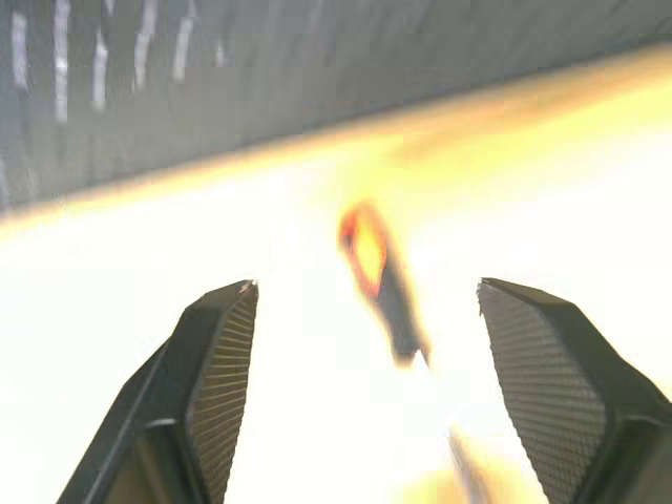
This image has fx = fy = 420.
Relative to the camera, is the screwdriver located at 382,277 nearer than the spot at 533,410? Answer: no
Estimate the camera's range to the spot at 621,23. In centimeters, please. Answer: 21.4
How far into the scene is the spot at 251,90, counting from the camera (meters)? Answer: 0.236
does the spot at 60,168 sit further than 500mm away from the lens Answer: no
